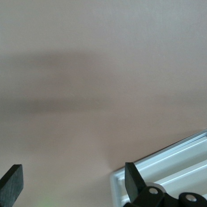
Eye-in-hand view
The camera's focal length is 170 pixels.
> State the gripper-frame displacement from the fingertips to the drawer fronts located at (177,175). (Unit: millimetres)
About 213 millimeters right, 119 millimeters down and 204 millimeters forward.
